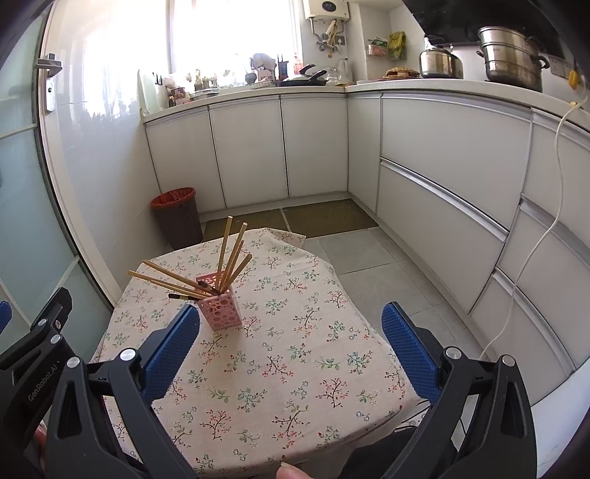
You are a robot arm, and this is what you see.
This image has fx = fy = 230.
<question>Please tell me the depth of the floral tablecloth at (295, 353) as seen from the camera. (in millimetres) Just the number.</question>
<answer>392</answer>
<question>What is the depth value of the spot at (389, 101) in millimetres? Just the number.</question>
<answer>776</answer>
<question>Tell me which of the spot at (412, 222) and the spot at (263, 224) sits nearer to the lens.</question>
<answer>spot at (412, 222)</answer>
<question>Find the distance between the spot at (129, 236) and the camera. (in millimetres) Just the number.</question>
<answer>837</answer>
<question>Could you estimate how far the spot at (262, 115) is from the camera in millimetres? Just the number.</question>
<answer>1125</answer>
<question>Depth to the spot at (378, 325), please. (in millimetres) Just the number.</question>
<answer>714</answer>
